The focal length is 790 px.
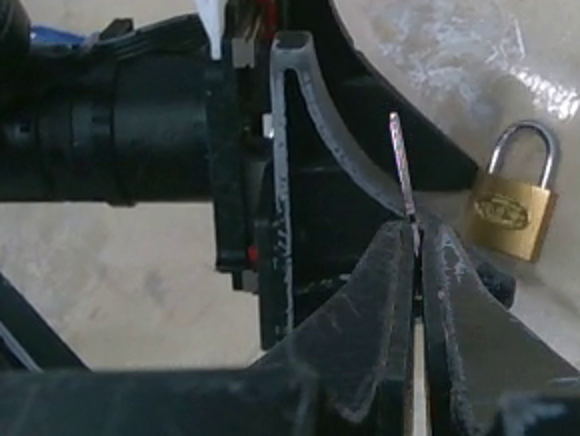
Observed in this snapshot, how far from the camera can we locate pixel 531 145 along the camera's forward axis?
0.33 m

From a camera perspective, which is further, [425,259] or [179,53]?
[179,53]

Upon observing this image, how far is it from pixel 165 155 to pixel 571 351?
17.3 cm

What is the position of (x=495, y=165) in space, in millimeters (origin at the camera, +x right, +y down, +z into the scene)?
(91, -23, 342)

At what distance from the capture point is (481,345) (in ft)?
0.28

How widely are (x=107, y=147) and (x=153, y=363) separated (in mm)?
246

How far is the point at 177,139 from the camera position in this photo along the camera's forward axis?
26.5 cm

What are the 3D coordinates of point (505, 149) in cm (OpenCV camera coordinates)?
(9.5, -3.0, 34.1)

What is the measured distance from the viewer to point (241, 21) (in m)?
0.26

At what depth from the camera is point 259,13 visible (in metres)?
0.27

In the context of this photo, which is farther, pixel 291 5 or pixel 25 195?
pixel 291 5

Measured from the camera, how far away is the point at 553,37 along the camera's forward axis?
332mm

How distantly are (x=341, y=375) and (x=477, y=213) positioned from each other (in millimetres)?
268

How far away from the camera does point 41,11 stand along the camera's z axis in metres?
0.67

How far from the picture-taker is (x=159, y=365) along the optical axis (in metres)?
0.48

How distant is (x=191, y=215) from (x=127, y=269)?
6.5 centimetres

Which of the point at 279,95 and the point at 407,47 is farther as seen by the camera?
the point at 407,47

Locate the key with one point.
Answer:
(403, 165)
